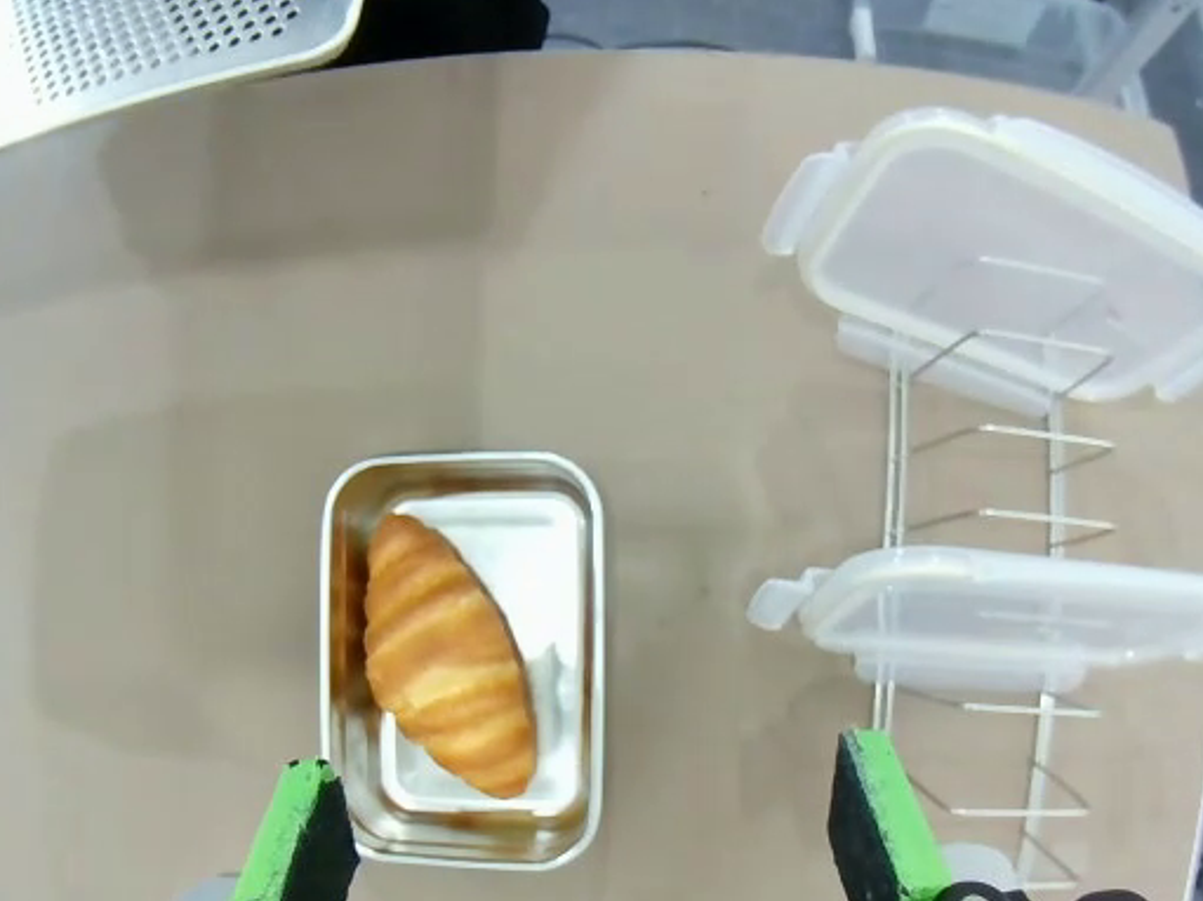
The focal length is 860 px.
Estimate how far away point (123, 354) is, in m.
0.451
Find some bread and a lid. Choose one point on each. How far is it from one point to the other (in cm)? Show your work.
Bread: at (446, 671), depth ≈ 38.0 cm
Lid: at (1006, 231), depth ≈ 29.0 cm
Gap across the image ≈ 28.9 cm
Depth gap = 38.0 − 29.0 = 9.0 cm
Total distance = √(gap across the image² + depth gap²) = √(28.9² + 9.0²) = 30.3 cm
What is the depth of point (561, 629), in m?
0.423
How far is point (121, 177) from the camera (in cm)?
45.6
